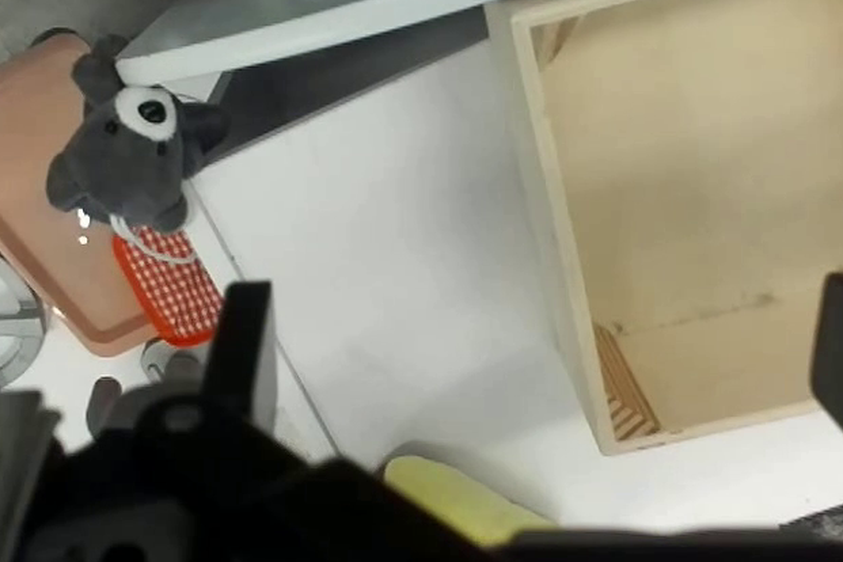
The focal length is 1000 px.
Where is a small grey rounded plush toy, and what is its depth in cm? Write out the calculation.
Location: (145, 137)
Edges: (94, 218), (156, 87)
Size in the image = √((156 − 94)² + (218 − 87)²) = 145 px
Actual size ≈ 4.3 cm
Distance from the camera = focal length × actual size / size in the image = 1000 × 4.3 / 145 = 29.7 cm
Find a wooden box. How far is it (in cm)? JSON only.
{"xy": [785, 79], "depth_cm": 30.6}
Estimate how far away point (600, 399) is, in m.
0.280
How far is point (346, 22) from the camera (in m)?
0.261
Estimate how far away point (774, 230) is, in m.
0.323
